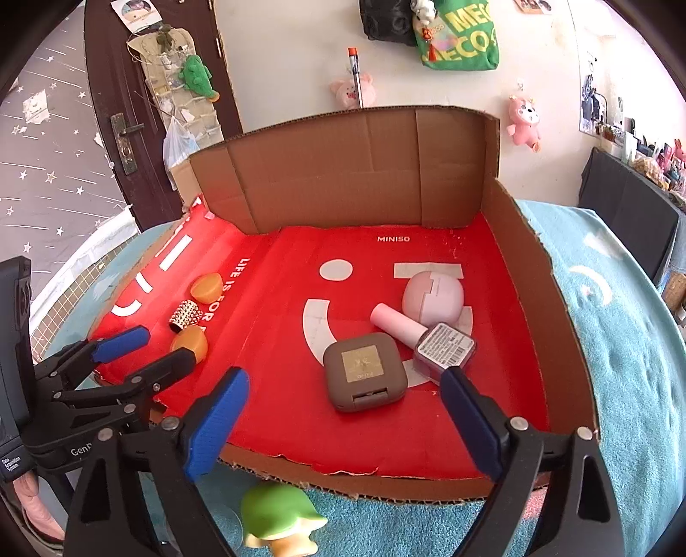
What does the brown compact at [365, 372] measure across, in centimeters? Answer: 4.7cm
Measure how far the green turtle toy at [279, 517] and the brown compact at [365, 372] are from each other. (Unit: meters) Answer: 0.096m
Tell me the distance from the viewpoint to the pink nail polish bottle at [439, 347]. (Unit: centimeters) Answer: 15.3cm
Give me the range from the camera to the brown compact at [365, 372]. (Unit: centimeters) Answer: 15.1cm
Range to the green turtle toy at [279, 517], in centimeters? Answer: 8.9cm
